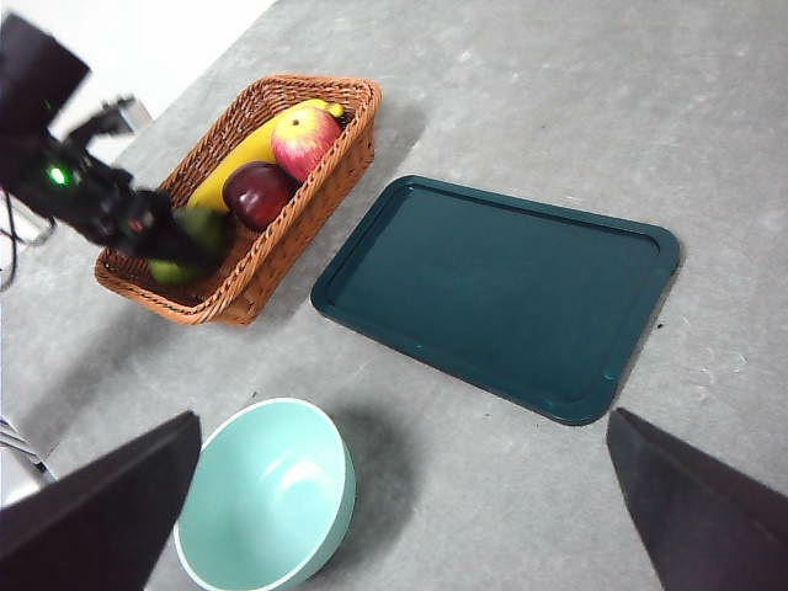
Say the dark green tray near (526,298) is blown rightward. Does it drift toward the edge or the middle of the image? the edge
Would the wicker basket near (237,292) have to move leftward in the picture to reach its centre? no
